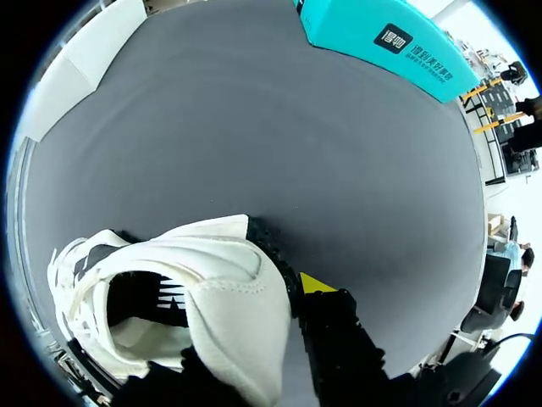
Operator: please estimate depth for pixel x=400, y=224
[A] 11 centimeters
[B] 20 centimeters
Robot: B
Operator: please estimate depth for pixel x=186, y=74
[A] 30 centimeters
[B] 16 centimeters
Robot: B
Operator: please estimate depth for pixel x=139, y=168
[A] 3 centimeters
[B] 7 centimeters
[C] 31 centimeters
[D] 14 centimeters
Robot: D
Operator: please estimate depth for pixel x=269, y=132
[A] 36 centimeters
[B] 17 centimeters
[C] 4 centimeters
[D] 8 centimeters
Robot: B
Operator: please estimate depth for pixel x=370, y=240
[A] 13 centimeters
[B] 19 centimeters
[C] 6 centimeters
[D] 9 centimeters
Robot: B
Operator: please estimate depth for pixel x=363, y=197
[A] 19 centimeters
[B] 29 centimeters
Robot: A
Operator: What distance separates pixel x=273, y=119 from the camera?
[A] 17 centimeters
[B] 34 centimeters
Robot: A
